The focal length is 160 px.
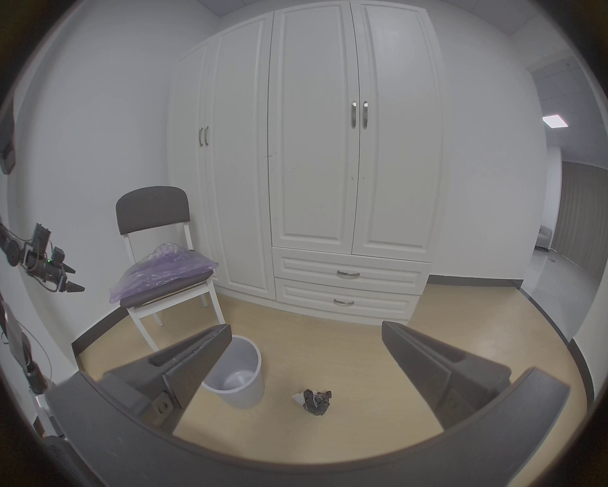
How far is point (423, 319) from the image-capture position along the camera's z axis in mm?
861

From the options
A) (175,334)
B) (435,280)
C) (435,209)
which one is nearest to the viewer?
(435,209)

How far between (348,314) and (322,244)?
44.2 cm

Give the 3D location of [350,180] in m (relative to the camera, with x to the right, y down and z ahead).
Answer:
(0.192, -0.261, 0.637)

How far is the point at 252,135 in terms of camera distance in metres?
0.664

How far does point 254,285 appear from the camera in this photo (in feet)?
3.218

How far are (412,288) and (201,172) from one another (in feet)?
4.243

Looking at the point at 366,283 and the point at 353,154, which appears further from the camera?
the point at 366,283

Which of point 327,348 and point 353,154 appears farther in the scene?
point 327,348

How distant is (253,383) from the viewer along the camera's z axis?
397 millimetres

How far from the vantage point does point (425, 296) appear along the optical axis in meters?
1.071

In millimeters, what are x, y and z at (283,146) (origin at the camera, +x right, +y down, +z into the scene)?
(-90, -426, 653)

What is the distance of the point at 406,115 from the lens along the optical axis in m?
0.480

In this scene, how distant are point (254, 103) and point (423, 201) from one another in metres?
0.869

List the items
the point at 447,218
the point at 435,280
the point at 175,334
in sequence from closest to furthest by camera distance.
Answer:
1. the point at 175,334
2. the point at 447,218
3. the point at 435,280

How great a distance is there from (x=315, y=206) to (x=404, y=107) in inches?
22.40

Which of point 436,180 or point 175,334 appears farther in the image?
point 175,334

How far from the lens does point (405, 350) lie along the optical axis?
6.4 centimetres

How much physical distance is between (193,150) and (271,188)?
567mm

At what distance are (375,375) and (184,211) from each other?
1.239 metres

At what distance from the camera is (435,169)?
522 millimetres

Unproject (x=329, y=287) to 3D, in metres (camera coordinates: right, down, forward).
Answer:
(0.135, 0.226, 0.840)

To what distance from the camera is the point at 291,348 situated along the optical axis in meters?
0.745
